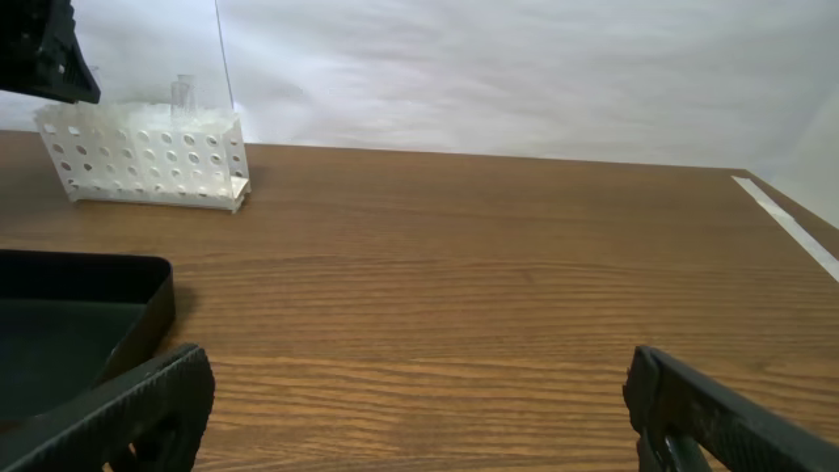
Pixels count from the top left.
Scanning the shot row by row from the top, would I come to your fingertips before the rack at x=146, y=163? no
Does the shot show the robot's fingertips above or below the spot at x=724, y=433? above
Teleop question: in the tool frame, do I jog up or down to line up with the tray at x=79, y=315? down
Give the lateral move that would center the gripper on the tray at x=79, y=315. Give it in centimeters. 26.1 centimeters left
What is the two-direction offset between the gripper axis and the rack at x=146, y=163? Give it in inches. 11.0 inches left; 2.4 inches down
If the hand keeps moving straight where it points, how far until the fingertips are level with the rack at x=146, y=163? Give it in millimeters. 335 millimeters
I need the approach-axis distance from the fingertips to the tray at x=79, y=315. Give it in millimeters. 181 millimeters
